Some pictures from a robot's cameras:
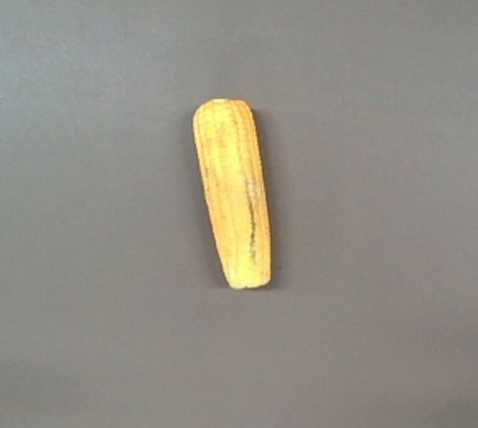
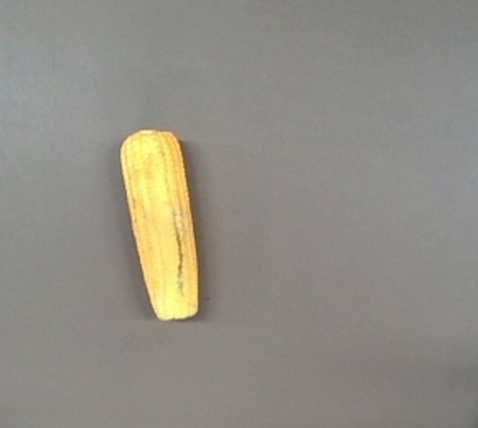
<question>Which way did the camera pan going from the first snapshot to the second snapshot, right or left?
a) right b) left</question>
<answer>a)</answer>
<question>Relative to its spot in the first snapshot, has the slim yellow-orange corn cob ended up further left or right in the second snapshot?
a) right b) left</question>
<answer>b)</answer>
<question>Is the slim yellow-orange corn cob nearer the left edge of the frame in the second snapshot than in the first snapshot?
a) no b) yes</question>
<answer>b)</answer>
